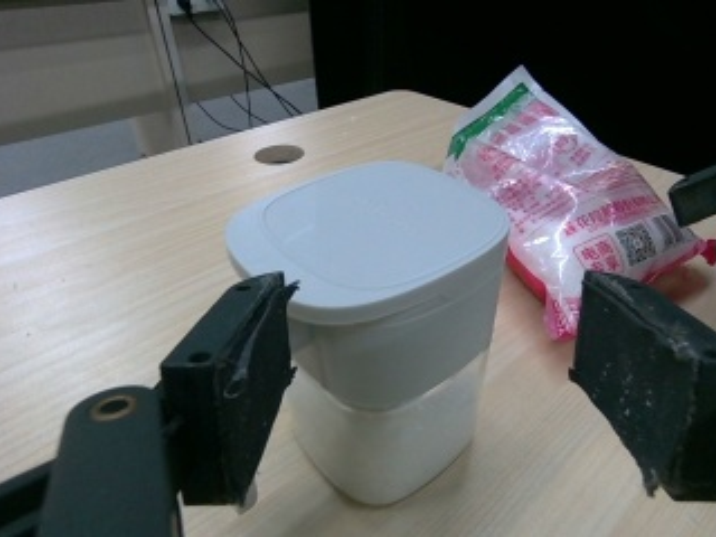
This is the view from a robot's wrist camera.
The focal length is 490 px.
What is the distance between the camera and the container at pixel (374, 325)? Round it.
14 centimetres

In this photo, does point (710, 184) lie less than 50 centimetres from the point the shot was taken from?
yes

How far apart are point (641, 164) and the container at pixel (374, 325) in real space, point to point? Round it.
42 centimetres

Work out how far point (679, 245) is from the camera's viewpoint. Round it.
27 centimetres

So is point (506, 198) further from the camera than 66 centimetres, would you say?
no

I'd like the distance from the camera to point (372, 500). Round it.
19 centimetres

